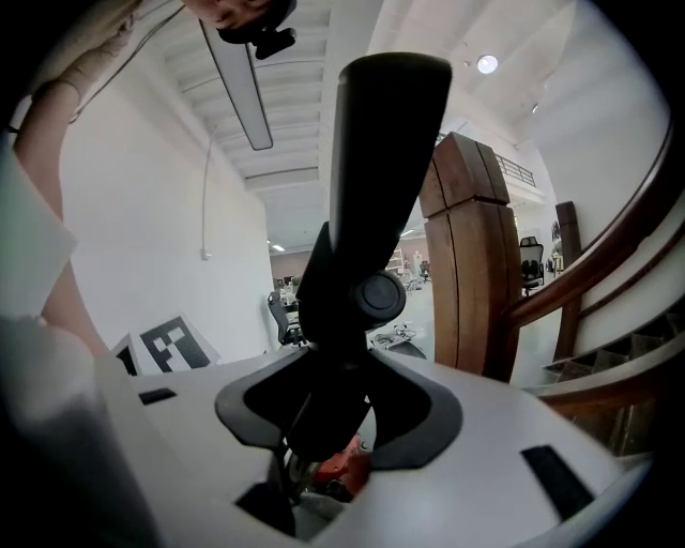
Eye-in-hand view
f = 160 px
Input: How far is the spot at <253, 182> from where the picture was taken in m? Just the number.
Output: 2.1
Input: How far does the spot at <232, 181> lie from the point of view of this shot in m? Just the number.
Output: 1.7
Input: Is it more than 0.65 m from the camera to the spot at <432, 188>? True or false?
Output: false
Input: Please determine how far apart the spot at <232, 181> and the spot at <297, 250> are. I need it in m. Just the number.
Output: 3.2
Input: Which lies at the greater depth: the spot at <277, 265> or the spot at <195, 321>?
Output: spot at <277, 265>
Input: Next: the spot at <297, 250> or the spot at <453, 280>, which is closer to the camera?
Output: spot at <453, 280>
